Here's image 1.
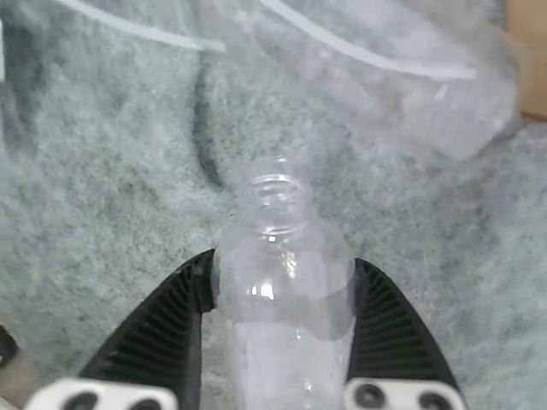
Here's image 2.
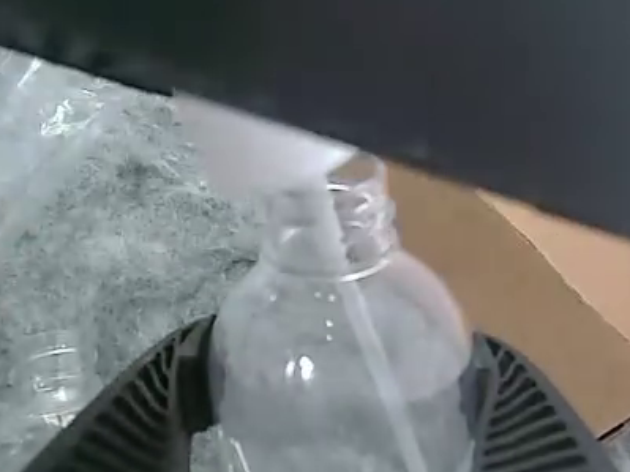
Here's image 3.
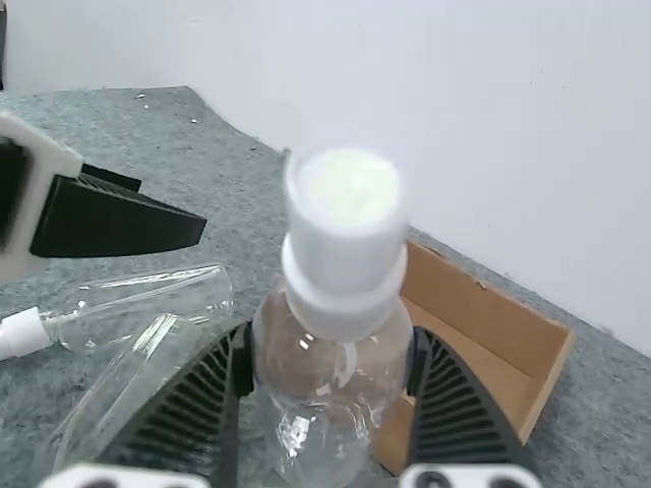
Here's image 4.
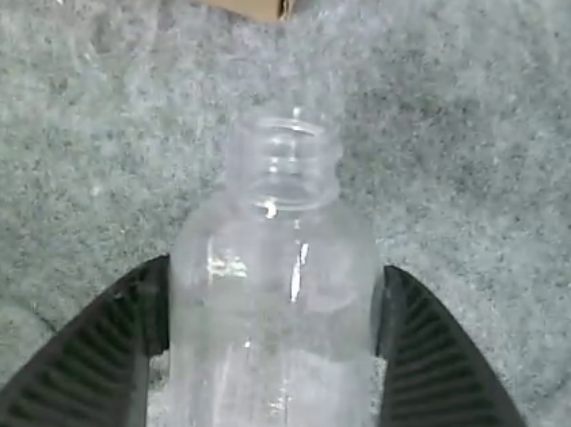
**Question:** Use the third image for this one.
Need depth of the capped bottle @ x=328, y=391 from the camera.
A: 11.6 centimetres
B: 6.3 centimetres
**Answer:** A

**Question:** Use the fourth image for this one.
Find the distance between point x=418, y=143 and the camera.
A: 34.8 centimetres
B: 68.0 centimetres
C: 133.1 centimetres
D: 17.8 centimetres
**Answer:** D

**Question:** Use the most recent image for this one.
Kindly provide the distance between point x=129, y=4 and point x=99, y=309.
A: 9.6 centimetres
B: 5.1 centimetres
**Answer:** A

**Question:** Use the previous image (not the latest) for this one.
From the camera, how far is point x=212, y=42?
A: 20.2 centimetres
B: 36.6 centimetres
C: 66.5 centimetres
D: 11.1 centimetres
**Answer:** C

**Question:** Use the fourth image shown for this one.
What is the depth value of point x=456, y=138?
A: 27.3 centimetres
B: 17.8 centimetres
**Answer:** B

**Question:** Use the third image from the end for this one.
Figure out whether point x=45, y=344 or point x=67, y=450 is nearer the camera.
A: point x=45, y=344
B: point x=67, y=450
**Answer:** B

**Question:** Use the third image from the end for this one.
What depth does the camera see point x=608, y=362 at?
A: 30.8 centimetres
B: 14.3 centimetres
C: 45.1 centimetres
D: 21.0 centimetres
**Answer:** D

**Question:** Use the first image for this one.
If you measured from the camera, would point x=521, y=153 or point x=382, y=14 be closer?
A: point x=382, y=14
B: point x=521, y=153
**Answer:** A

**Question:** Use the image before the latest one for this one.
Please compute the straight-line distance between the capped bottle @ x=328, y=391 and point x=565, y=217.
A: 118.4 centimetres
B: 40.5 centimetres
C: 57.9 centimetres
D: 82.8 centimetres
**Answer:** B

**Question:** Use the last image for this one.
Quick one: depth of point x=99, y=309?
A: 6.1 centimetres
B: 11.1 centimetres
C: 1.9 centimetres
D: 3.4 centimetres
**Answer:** B

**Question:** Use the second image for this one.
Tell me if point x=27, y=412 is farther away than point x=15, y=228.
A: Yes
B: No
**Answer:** B

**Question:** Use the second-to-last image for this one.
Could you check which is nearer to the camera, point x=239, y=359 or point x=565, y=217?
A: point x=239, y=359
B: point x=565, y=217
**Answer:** A

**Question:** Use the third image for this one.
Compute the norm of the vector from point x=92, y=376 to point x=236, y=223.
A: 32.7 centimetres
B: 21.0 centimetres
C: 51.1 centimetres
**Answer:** B

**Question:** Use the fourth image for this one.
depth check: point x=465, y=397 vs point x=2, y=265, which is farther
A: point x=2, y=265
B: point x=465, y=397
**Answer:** A

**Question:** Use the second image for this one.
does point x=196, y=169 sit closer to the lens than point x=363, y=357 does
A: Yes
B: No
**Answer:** B

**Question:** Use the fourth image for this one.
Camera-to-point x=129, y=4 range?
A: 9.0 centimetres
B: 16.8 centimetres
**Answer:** B

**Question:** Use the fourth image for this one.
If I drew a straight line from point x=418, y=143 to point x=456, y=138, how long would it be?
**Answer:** 1.1 centimetres

